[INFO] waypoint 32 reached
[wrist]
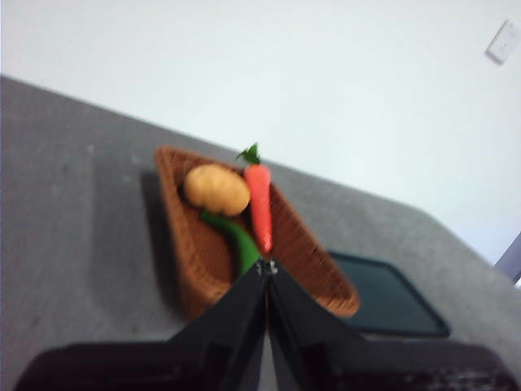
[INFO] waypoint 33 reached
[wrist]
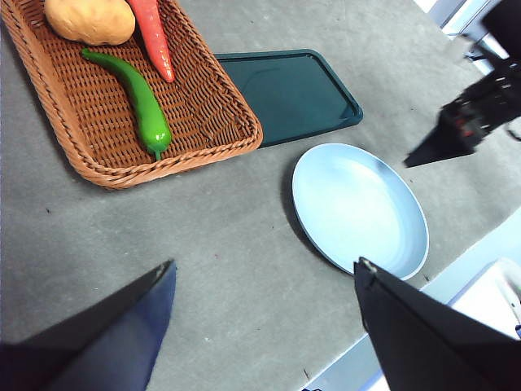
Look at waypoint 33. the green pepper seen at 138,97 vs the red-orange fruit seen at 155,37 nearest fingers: green pepper
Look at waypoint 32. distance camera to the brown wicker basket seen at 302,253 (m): 0.458
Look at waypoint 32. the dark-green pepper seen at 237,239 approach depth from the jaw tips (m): 0.283
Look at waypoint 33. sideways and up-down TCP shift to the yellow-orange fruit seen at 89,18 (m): left by 0.188, up by 0.111
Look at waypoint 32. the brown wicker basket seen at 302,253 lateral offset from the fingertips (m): right by 0.044
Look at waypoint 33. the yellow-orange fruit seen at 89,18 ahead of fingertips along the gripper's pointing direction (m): 0.322
